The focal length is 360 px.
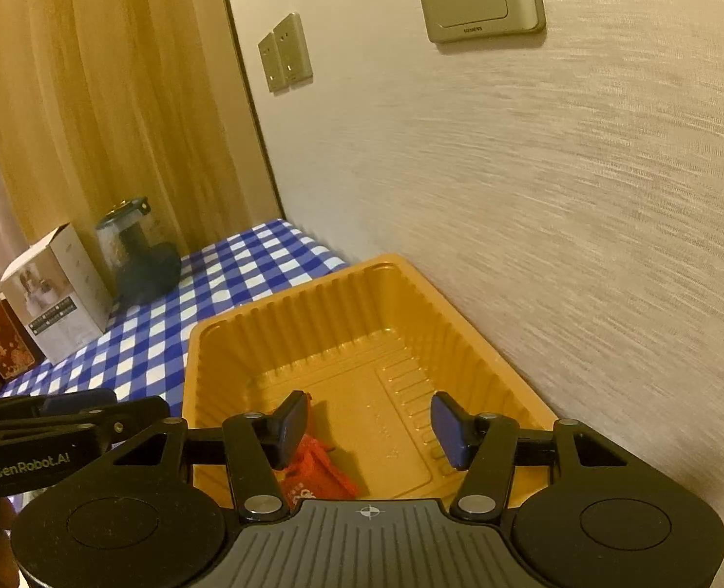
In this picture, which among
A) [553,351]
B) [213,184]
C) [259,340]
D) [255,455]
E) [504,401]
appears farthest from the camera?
[213,184]

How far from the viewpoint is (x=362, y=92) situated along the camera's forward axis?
292mm

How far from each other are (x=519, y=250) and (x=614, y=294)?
7.1 cm

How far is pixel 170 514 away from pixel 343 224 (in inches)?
17.33

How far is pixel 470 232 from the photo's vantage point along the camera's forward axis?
0.25 metres

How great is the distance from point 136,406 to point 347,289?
0.23m

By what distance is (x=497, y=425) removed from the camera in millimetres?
87

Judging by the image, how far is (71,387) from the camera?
39.6cm

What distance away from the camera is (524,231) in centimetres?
20.5

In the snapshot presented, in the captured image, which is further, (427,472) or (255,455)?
(427,472)

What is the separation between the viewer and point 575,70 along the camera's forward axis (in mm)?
124

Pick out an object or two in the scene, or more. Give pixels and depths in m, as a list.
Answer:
- orange tray (351, 311): 0.350 m

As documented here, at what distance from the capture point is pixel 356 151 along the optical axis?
1.156ft

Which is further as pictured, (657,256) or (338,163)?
(338,163)

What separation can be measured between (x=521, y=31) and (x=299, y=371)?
322mm

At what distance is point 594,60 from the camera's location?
0.11 m

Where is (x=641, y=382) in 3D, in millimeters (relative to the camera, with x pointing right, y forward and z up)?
(158, 157, -48)

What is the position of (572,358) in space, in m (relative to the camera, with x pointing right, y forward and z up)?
(0.136, 0.206, -0.041)
